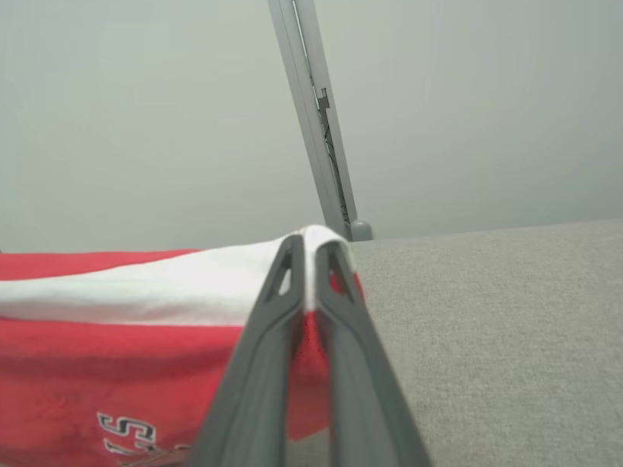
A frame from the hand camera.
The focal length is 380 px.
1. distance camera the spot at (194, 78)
669 millimeters
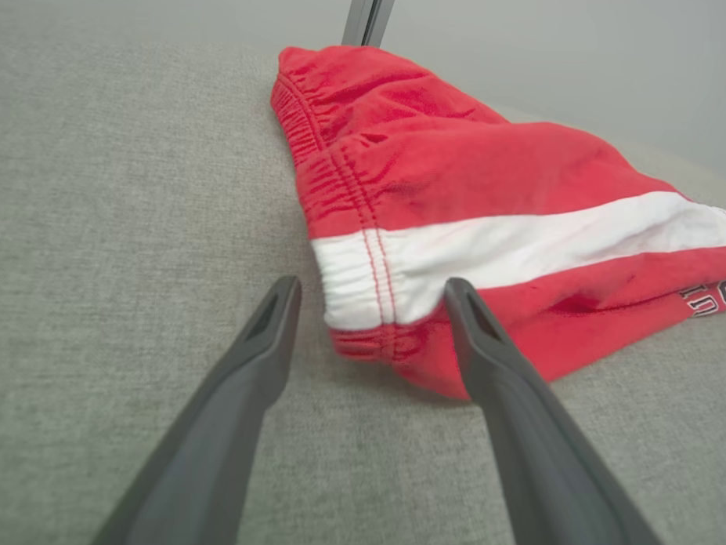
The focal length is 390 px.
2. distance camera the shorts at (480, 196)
132 millimeters
